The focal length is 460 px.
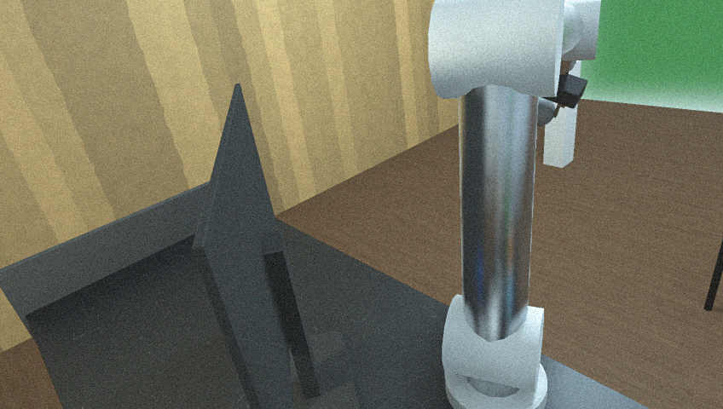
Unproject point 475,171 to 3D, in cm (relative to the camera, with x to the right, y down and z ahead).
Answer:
(12.6, -3.6, 50.9)

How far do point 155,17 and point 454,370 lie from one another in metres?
2.501

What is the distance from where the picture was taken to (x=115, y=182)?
2525 mm

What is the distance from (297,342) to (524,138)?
0.412 m

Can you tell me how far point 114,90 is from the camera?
2.402 m

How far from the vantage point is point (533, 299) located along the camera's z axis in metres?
2.177

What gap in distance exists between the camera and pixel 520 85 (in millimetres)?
452

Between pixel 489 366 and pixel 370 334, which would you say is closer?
pixel 489 366

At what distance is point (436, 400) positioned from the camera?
68.4 cm

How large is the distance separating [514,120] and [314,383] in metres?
0.479

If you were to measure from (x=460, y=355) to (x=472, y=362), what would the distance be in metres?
0.017

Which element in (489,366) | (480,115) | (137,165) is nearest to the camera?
(480,115)

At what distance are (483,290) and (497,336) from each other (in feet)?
0.230

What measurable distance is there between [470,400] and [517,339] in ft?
0.409

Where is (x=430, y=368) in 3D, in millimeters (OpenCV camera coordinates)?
(110, 264, 739)

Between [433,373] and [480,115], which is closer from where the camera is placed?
[480,115]

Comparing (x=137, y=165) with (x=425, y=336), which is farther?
(x=137, y=165)

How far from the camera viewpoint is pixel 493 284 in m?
0.556

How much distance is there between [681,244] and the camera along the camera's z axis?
2386 millimetres

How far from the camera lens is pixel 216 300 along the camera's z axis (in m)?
0.322

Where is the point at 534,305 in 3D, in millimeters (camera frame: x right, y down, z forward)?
(805, 471, 2141)

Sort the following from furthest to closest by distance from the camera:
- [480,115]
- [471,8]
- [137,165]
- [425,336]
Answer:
1. [137,165]
2. [425,336]
3. [480,115]
4. [471,8]

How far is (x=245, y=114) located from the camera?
738 mm
